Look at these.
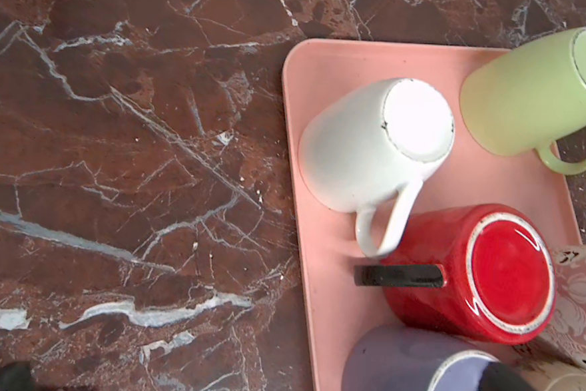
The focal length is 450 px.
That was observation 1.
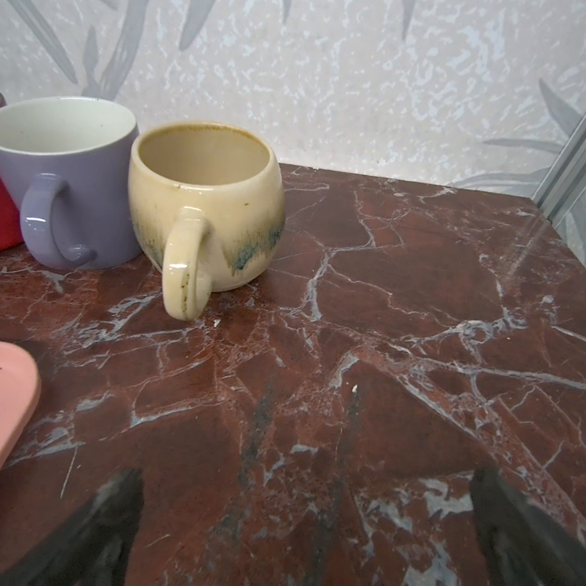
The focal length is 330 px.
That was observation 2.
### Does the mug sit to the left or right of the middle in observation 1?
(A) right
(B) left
A

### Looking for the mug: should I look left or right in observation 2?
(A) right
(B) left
B

